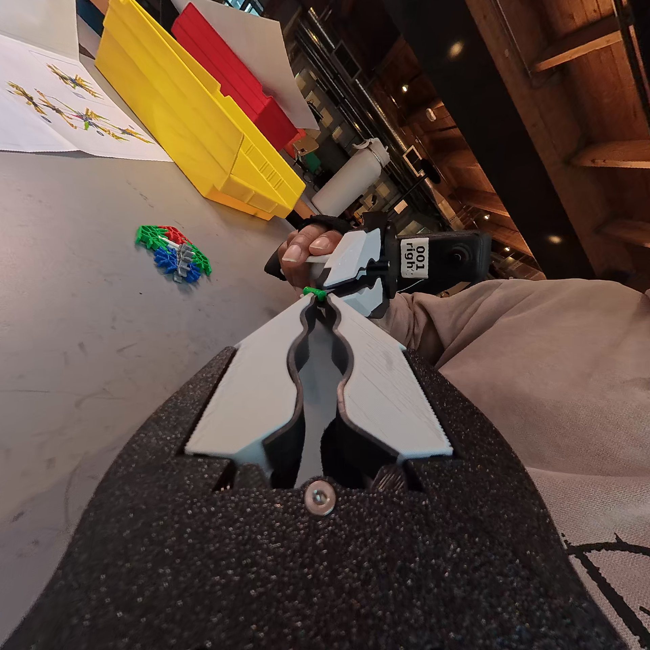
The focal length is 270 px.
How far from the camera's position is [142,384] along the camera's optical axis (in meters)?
0.15

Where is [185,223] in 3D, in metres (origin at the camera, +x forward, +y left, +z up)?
(0.301, 0.154, 0.112)

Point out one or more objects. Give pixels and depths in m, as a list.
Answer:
- grey tabletop (70, 351): 0.135 m

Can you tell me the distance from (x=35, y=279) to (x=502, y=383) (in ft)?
1.12

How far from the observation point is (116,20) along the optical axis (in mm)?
367

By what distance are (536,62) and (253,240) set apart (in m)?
4.46

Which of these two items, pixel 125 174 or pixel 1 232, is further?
pixel 125 174

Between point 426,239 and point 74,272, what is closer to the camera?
point 74,272

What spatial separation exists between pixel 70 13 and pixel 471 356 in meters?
0.62

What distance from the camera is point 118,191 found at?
248 mm

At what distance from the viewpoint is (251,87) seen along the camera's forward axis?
64.4 cm

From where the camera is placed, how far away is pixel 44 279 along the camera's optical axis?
148mm

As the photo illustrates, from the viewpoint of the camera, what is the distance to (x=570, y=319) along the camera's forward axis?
276 millimetres

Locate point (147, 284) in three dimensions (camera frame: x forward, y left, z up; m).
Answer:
(0.202, 0.131, 0.030)

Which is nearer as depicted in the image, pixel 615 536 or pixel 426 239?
pixel 615 536

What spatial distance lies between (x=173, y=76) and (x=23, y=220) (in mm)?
326

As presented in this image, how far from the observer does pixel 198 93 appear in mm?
345

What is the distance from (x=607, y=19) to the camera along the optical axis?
7.829 ft
